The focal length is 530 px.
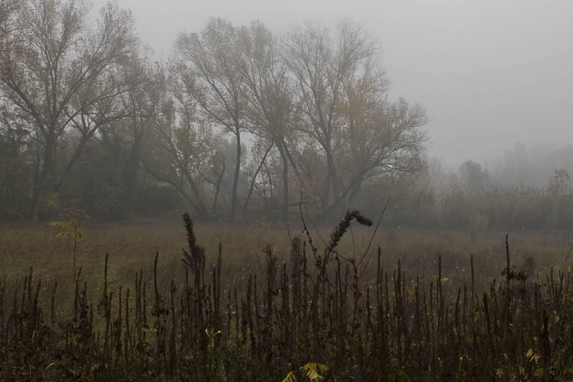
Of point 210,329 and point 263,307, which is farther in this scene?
point 263,307

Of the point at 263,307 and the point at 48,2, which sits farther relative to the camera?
the point at 48,2

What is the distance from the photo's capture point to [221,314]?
3.93 metres

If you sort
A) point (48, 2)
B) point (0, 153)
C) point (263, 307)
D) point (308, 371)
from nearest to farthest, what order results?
point (308, 371), point (263, 307), point (0, 153), point (48, 2)

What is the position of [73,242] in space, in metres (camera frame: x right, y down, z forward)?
(-5.05, 1.20, 12.36)

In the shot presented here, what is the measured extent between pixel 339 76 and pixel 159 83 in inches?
392

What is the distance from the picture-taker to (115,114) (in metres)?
22.2

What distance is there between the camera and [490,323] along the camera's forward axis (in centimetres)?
312

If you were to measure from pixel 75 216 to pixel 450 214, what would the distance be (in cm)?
1247

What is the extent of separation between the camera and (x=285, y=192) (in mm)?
24257

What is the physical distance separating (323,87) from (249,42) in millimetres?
5037

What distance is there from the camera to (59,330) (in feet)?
15.2

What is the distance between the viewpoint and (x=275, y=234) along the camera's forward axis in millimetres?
20344

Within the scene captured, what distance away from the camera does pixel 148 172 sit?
21.7 m

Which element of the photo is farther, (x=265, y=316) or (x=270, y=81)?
(x=270, y=81)

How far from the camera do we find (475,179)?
18750mm

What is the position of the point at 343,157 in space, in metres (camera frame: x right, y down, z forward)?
(2.83, -1.73, 26.53)

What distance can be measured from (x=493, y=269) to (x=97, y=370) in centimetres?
1162

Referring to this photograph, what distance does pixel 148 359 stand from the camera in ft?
12.5

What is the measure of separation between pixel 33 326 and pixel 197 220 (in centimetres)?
2047

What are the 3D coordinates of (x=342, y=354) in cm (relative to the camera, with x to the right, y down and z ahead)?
(35, 102, 344)

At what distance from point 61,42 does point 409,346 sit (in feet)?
72.4

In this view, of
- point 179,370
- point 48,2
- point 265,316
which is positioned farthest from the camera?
point 48,2
